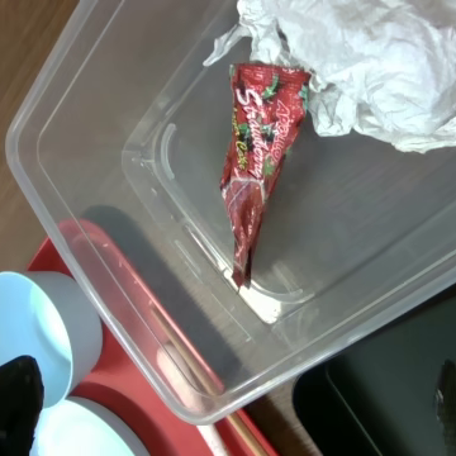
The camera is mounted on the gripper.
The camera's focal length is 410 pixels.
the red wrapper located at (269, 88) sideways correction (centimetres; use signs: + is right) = +1.6
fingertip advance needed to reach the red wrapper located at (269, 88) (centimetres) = 16.7
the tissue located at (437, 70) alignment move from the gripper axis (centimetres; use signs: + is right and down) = [+7.2, -6.1]
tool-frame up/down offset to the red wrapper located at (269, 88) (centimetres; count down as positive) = -4.7
